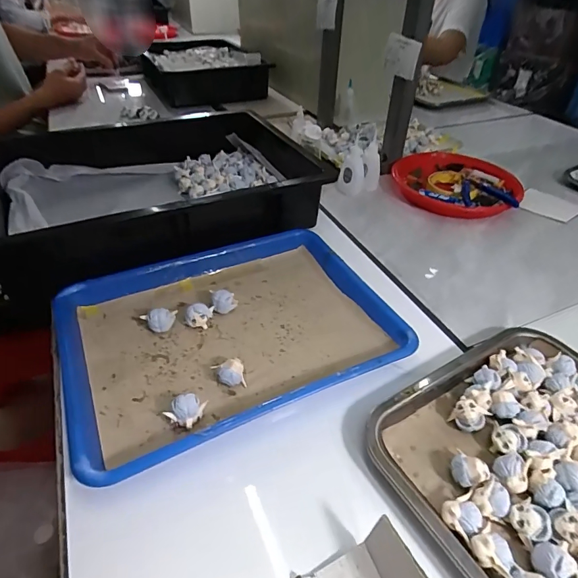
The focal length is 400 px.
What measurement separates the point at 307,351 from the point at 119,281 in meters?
0.257

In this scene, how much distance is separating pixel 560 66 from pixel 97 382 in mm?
2095

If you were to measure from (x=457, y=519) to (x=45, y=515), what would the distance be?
0.900m

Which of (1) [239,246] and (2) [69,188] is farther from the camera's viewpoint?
(2) [69,188]

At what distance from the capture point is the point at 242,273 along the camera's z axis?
535mm

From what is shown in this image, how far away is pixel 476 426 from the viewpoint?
13.44 inches

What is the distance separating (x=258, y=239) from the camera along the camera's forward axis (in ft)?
1.838

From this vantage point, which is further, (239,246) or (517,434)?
(239,246)

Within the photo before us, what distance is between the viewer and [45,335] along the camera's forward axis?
96.4 cm

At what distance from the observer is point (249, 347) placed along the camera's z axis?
0.428m

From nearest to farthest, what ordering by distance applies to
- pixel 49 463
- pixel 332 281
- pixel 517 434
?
1. pixel 517 434
2. pixel 332 281
3. pixel 49 463

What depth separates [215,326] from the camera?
457 mm

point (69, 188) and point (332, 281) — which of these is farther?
point (69, 188)

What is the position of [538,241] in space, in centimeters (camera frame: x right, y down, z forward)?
(36.2, -6.8, 58.2)

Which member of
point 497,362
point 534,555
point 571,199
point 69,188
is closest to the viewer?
point 534,555

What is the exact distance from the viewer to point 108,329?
0.461m

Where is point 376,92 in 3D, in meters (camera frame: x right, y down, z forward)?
(0.236, -0.527, 1.075)

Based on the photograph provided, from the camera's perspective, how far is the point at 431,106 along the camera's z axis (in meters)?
1.085

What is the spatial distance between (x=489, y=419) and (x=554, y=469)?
0.057m

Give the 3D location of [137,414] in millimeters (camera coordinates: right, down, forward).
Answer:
(-139, 115, 368)

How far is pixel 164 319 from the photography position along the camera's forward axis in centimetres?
44.7

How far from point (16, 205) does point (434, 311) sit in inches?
26.76

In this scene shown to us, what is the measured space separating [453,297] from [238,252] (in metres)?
0.285
